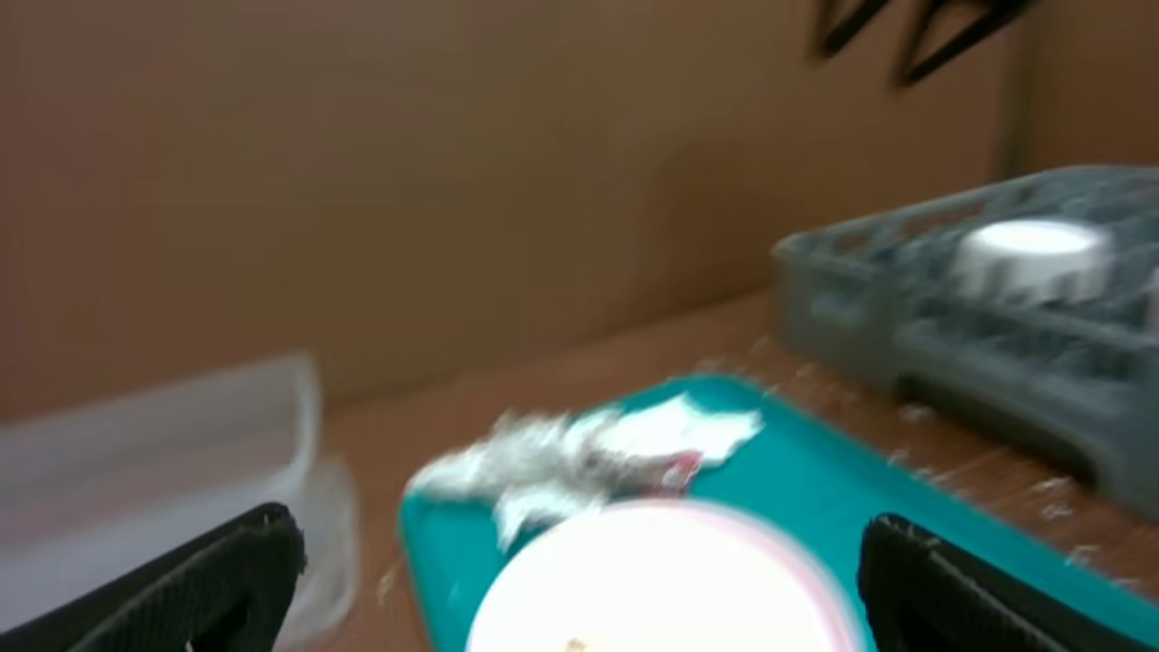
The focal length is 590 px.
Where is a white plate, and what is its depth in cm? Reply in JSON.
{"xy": [658, 576], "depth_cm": 33.2}
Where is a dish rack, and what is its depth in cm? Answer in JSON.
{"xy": [1036, 370], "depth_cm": 38.6}
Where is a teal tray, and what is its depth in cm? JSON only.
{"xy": [803, 479], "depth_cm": 40.7}
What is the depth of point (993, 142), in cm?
89.2
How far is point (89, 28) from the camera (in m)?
0.436
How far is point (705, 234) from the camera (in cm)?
71.5
